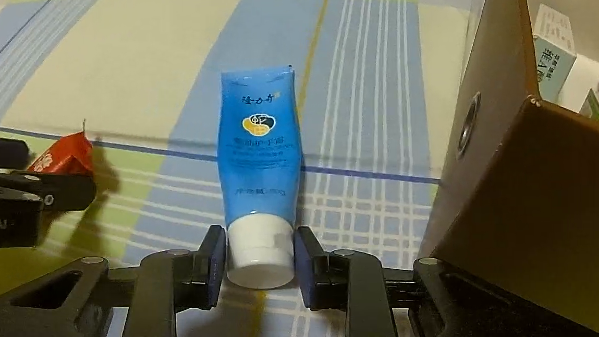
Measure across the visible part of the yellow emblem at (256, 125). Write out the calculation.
Real size ~ 1.5 cm
Edge pixels: (242, 125), (274, 125)
Size in the image = 274 - 242 = 32 px
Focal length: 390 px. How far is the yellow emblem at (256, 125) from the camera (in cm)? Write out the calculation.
Depth = focal length * real size / size in the image = 390 * 1.5 / 32 = 18.3 cm
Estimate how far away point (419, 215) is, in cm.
18.0
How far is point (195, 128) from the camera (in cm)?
22.7
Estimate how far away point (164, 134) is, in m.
0.23
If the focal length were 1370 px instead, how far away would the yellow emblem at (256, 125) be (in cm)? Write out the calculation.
Depth = focal length * real size / size in the image = 1370 * 1.5 / 32 = 64.2 cm
